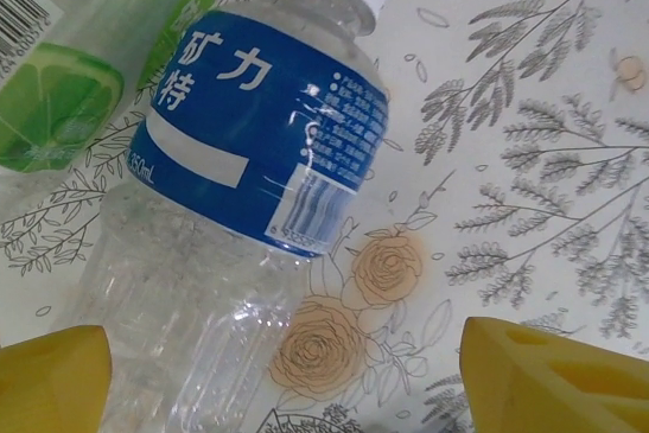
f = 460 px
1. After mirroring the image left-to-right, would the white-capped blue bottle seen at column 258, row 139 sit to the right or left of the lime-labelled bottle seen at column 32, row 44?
left
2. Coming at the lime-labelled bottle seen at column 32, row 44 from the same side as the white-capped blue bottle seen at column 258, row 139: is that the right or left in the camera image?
right
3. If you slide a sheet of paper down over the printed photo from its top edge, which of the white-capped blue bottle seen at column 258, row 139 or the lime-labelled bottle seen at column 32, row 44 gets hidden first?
the lime-labelled bottle
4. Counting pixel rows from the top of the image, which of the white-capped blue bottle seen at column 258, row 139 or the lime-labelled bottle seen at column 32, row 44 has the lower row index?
the lime-labelled bottle
